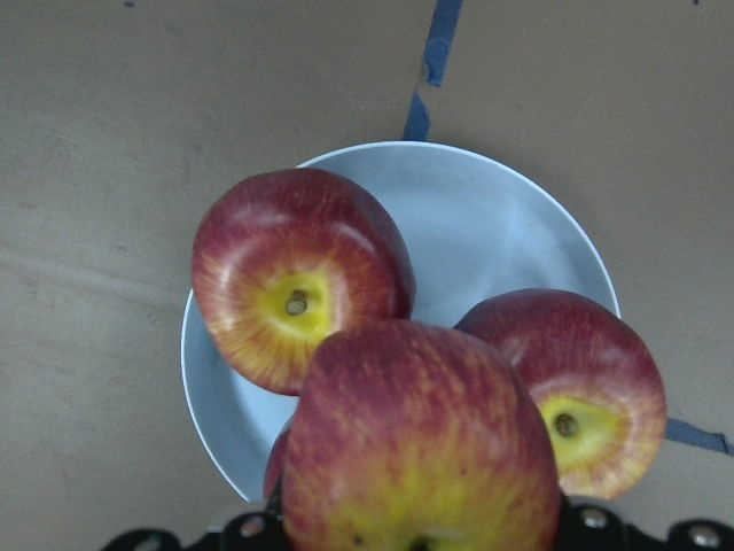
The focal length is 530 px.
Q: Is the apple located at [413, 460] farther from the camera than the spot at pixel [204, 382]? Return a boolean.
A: False
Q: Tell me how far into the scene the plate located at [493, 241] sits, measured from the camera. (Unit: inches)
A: 8.9 inches.
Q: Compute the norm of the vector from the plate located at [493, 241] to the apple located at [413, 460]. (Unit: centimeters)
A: 14.1 centimeters.
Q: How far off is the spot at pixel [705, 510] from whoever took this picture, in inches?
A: 9.8 inches.
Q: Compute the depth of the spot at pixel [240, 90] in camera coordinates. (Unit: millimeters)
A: 222 millimeters.
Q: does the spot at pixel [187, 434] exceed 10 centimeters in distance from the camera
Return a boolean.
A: True
